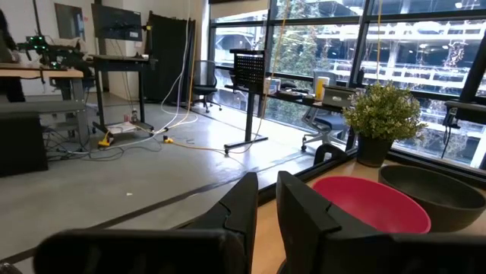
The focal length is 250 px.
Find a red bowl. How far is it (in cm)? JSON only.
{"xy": [377, 204], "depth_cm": 39.1}
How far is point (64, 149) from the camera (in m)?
2.620
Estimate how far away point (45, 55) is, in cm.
231.3
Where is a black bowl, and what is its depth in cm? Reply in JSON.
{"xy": [446, 208], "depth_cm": 35.0}
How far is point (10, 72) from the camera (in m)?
1.956
